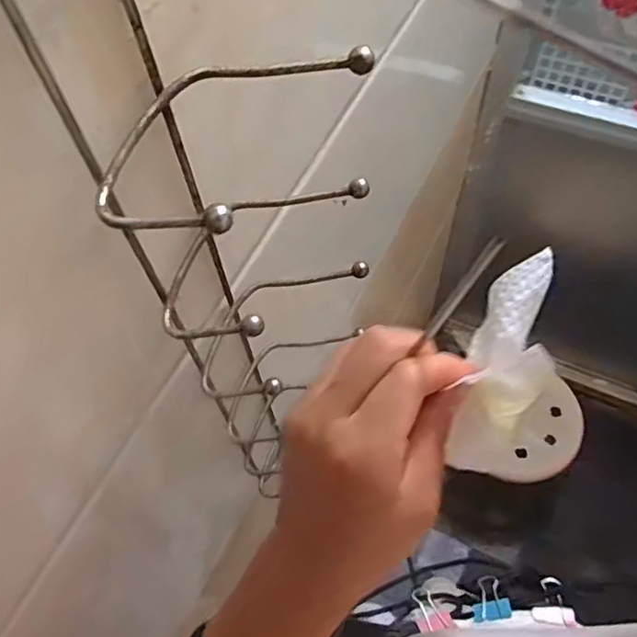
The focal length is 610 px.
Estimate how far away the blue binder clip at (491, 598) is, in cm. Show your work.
Endpoints: (492, 576), (492, 622)
Actual size: about 3.2 cm
Apparent size = 622 - 576 = 46 px
Depth = focal length * actual size / apparent size = 610 * 3.2 / 46 = 42.4 cm
